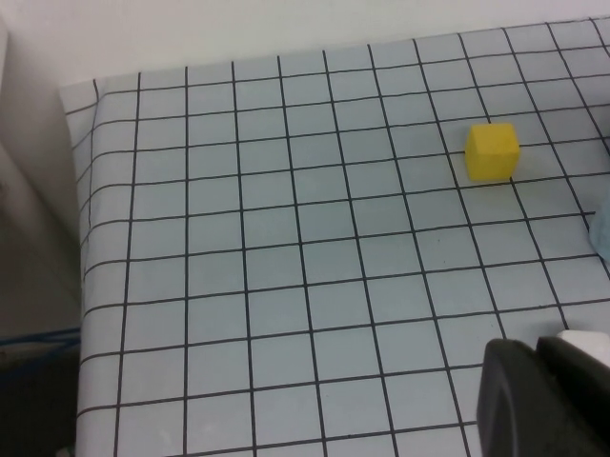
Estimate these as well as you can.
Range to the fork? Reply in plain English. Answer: I can't see the fork here.
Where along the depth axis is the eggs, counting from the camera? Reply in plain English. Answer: I don't see any eggs in this image.
Now determine: the yellow cube or the spot at pixel 374,375, which is farther from the camera? Reply in plain English. Answer: The yellow cube is the farther one.
